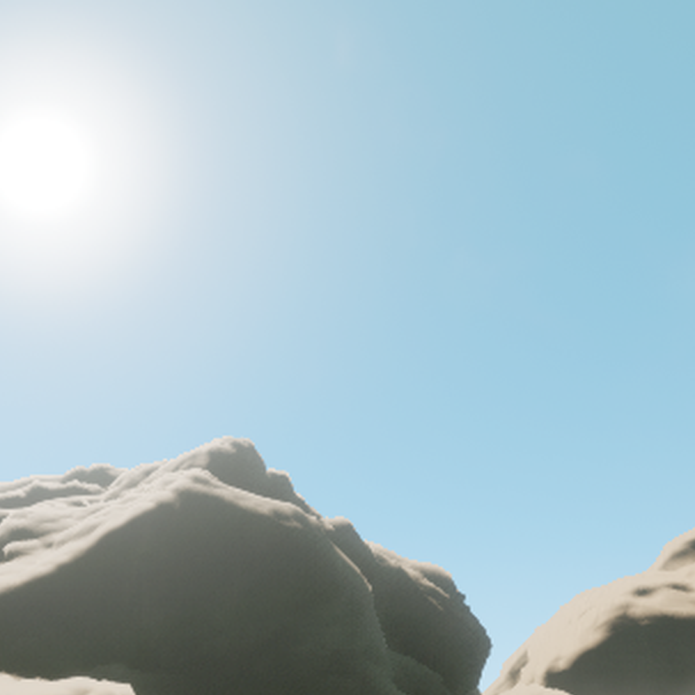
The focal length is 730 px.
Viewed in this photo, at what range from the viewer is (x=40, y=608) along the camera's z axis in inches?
1162

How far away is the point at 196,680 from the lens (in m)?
30.1

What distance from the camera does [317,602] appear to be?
36356 mm

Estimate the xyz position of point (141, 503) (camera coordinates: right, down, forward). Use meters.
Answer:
(-11.23, 8.68, 37.98)

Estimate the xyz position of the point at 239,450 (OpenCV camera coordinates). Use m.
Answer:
(-8.26, 8.24, 54.86)

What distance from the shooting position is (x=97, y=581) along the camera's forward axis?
32549 mm

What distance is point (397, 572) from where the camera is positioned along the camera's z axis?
206 feet

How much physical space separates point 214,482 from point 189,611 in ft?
34.6

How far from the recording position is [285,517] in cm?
4113

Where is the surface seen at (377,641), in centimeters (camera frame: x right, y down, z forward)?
(183, 1794, 4274)

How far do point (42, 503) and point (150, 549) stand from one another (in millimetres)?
15028

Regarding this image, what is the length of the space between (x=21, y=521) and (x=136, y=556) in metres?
9.26

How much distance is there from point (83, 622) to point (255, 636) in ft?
28.2

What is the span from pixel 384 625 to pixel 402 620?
159 centimetres

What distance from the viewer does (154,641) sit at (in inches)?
1257

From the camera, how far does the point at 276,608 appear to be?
3463cm

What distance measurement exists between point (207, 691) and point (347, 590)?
42.3ft

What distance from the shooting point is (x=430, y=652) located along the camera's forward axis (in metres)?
54.0
